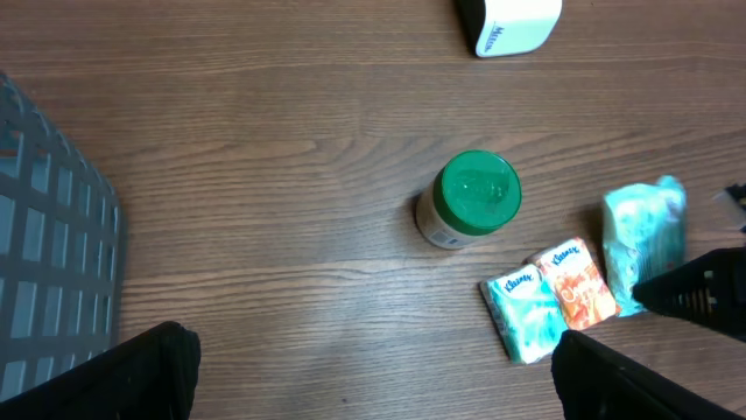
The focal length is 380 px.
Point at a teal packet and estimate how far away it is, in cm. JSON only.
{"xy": [525, 307], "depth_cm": 32.6}
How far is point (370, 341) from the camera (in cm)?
33.0
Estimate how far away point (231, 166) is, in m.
0.358
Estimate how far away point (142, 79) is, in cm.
37.2
